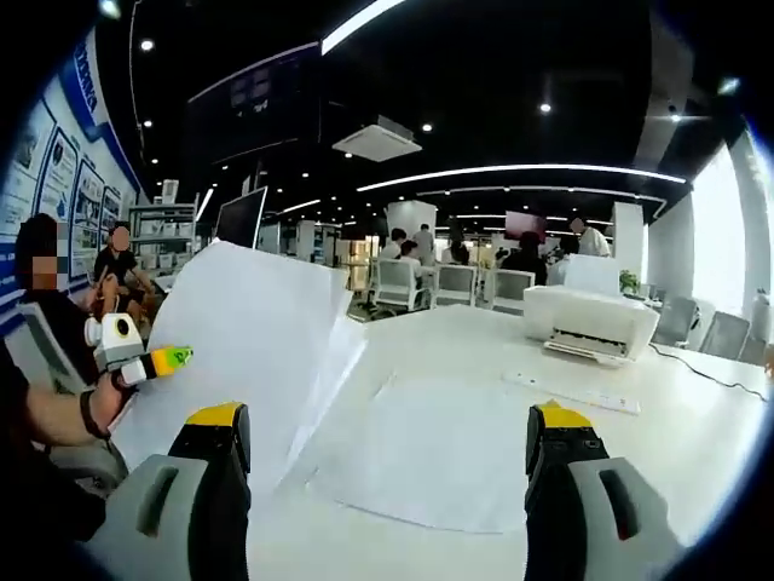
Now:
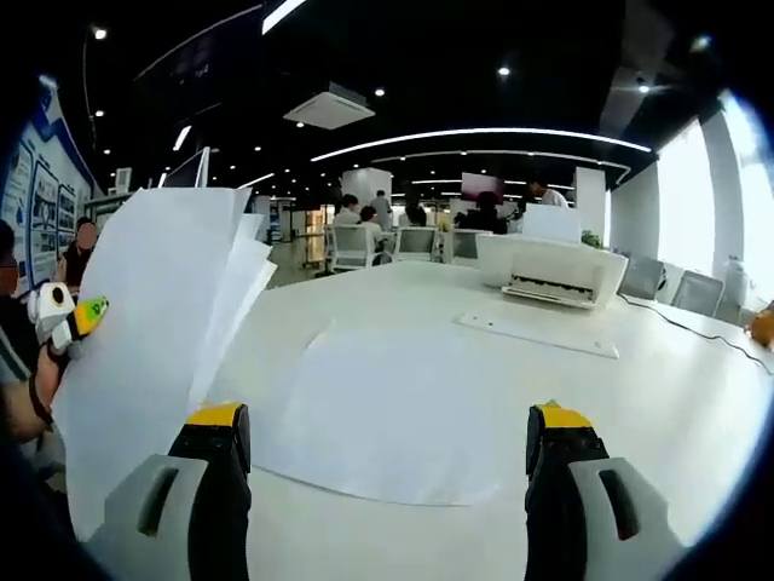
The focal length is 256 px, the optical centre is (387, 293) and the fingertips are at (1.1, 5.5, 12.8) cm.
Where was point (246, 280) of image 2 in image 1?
[343, 358]
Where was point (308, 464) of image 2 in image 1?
[379, 498]
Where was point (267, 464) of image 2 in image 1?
[346, 497]
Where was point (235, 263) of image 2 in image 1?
[334, 344]
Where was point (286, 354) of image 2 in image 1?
[354, 402]
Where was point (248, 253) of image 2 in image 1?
[345, 334]
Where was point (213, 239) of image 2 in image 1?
[310, 315]
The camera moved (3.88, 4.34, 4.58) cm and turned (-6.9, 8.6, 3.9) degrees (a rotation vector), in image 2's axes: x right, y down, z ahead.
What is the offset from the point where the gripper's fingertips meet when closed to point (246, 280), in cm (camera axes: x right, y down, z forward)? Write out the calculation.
Match in image 1: (343, 358)
Lens distortion: too large to triangulate
Depth by eye ≈ 16.9 cm
Right of the camera ≈ -10.5 cm
Down from the camera ≈ -1.0 cm
Offset = (right, down, depth) − fingertips = (-10.5, -1.0, 16.9) − (1.1, 5.5, 12.8) = (-11.6, -6.5, 4.1) cm
Between the fingers? no
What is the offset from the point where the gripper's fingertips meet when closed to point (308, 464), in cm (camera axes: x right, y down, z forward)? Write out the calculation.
Match in image 1: (379, 498)
Lens distortion: too large to triangulate
Depth by eye ≈ 14.5 cm
Right of the camera ≈ -5.6 cm
Down from the camera ≈ 12.1 cm
Offset = (right, down, depth) − fingertips = (-5.6, 12.1, 14.5) − (1.1, 5.5, 12.8) = (-6.7, 6.6, 1.7) cm
Between the fingers? no
